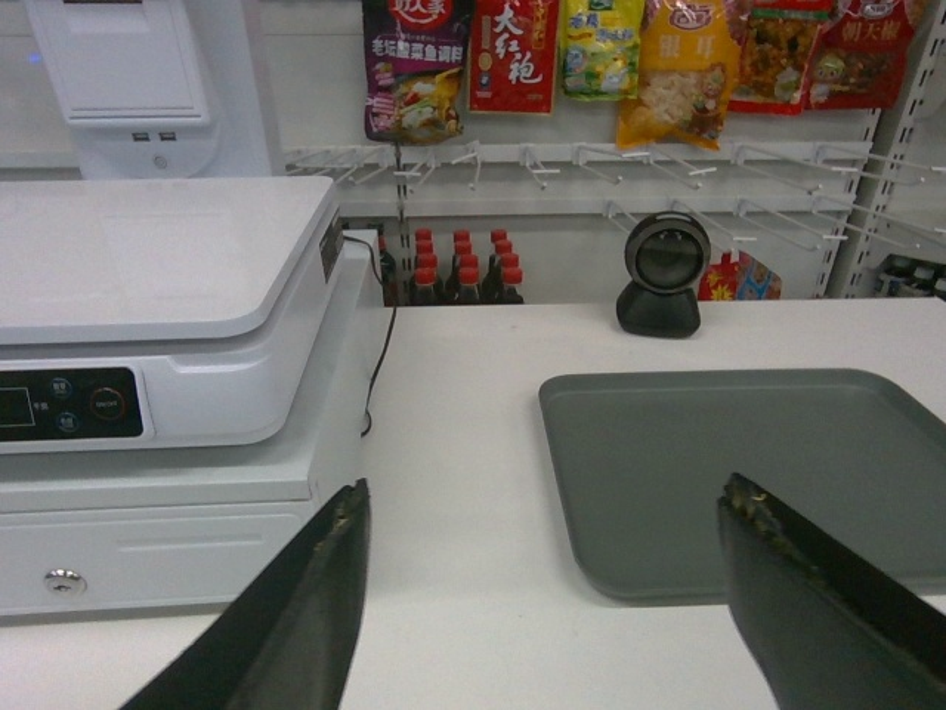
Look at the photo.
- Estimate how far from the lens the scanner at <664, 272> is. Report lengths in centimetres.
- The z-distance from the camera to the scanner at <664, 272> is 66.1 centimetres.
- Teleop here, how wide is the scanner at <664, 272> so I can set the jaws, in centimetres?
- The scanner at <664, 272> has a width of 8.0 centimetres.
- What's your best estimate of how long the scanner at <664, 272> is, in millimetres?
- Along its longest axis, the scanner at <664, 272> measures 137 millimetres.
